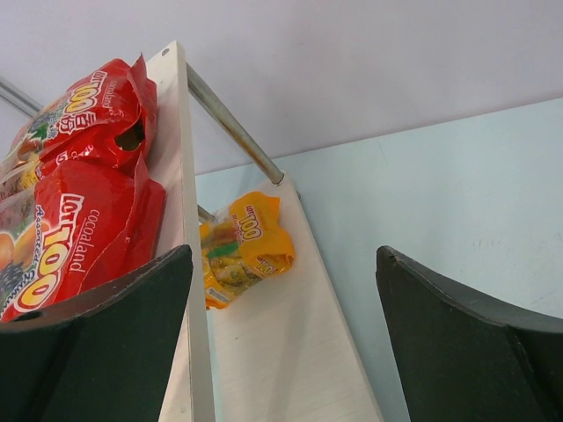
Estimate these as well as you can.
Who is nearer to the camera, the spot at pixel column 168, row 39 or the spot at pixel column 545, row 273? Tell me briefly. That's the spot at pixel column 545, row 273.
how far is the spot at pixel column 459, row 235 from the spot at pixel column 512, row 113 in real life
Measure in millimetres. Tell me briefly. About 229mm.
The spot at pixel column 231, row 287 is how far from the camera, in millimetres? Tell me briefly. 509mm from the camera.
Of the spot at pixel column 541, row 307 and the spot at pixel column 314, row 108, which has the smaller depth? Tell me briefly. The closer one is the spot at pixel column 541, row 307.
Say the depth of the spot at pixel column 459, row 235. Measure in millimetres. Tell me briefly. Its depth is about 483mm.
